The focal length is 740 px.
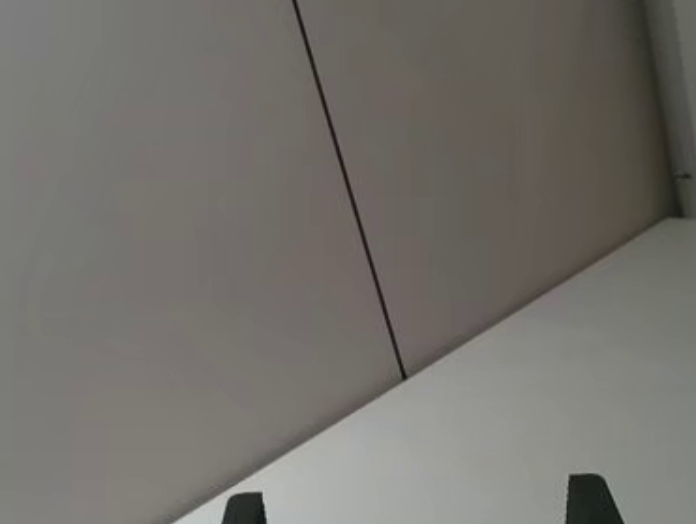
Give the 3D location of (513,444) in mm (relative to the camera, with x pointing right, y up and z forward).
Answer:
(117, -129, 521)

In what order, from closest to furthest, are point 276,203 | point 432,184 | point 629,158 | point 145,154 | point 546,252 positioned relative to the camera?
point 145,154 → point 276,203 → point 432,184 → point 546,252 → point 629,158

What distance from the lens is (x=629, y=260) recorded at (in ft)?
2.55

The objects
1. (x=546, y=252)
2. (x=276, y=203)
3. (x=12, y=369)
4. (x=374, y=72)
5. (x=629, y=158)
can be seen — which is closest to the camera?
(x=12, y=369)

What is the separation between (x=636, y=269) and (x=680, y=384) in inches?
9.49

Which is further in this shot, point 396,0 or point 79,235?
point 396,0

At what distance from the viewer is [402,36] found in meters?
0.64

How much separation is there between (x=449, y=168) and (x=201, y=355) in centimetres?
28.5

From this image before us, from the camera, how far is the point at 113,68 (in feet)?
1.67

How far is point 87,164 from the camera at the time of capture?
1.659 ft

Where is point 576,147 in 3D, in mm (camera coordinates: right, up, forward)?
(245, 122, 780)

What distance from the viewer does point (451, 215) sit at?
690mm

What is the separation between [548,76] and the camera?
29.37 inches

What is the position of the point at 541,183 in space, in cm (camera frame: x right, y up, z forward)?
(19.9, 8.1, 75.4)

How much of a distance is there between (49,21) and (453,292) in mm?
409

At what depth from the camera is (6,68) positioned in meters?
0.47

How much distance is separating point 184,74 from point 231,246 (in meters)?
0.13

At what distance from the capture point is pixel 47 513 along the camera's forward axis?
0.51 metres

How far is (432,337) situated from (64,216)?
13.54 inches

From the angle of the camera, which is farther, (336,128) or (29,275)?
(336,128)

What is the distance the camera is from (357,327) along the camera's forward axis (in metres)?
0.64

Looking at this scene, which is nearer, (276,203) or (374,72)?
(276,203)

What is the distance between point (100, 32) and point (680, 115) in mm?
620
